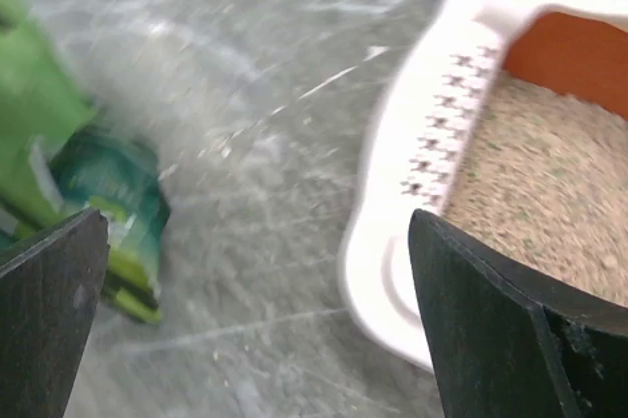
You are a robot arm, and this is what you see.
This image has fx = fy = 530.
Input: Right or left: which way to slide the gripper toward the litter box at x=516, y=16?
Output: Right
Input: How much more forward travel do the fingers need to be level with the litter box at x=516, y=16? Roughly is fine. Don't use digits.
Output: Twenty-one centimetres
